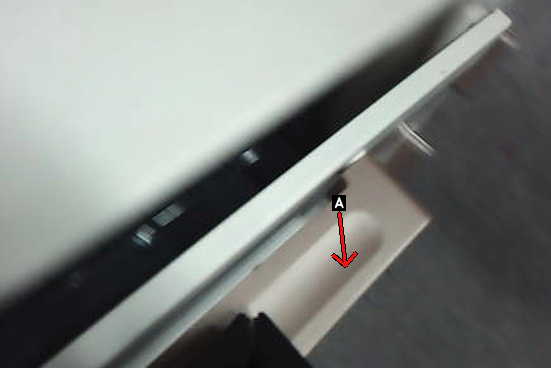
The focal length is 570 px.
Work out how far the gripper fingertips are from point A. ~2.9 centimeters
